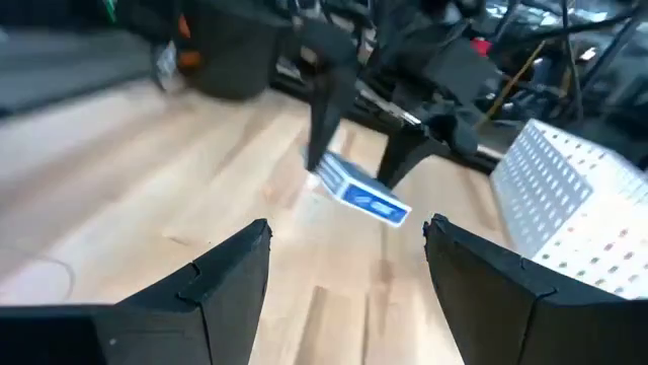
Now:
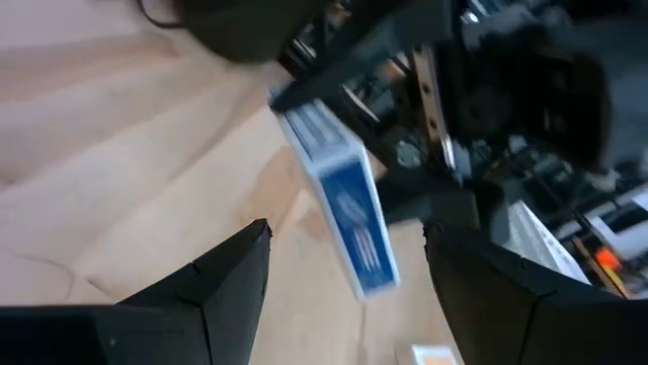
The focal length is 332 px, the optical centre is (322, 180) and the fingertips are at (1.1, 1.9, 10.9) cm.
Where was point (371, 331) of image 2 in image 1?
[393, 247]
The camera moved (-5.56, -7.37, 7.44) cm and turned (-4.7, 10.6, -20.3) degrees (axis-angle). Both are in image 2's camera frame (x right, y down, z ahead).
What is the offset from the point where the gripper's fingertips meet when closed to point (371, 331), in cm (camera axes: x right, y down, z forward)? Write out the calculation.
In image 1: (393, 247)
Lens distortion: small
Corrected for the turn = (393, 247) rotated by (4.7, -10.6, 20.3) degrees = (309, 228)
Disparity in y = 228 - 331 = -103 px
Pixels from centre = 228 - 180 = 48 px
Depth = (focal length * move down - pixels from centre * move ahead) / disparity = (332 * (-7.37) - 48 * 7.44) / (-103) = (-2446.84 - 357.12) / (-103) = -2803.96 / (-103) = 27.2 cm
Right of the camera = (x - centre x) * depth / focal length = (371 - 322) * 27.2 / 332 = 4.0 cm
Down from the camera = (y - centre y) * depth / focal length = (331 - 180) * 27.2 / 332 = 12.4 cm
Offset = (right, down, depth) - fingertips = (4.0, 12.4, 27.2) - (1.1, 1.9, 10.9) = (2.9, 10.5, 16.3) cm
Between the fingers? no
